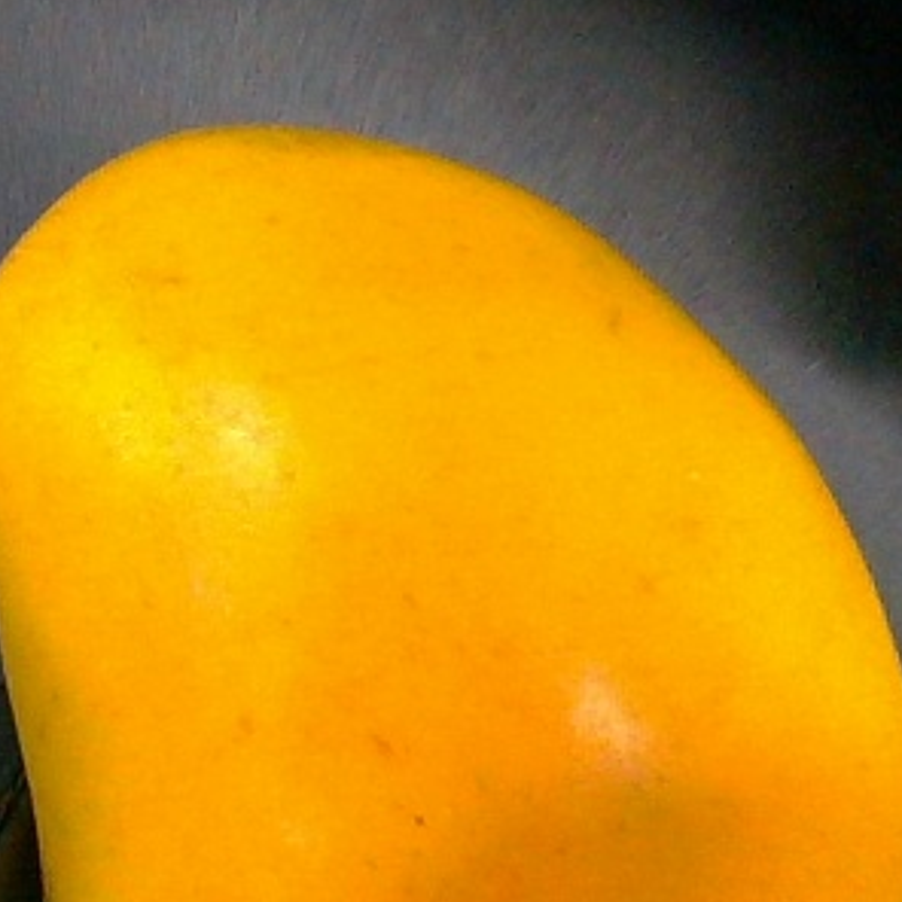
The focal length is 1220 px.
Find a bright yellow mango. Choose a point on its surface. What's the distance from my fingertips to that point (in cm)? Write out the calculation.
Where the fingertips would meet: pixel (426, 651), depth ≈ 10.0 cm
Bright yellow mango: pixel (452, 644), depth ≈ 6.7 cm
Forward = object depth - fingertip depth = 6.7 - 10.0 = -3.3 cm
Right of the fingertips ≈ -0.1 cm
Down from the fingertips ≈ -0.8 cm
Distance = sqrt(forward^2 + right^2 + down^2) = sqrt((-3.3)^2 + (-0.1)^2 + (-0.8)^2) = 3.4 cm
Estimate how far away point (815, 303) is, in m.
0.131
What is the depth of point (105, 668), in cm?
7.2
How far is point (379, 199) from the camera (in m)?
0.080
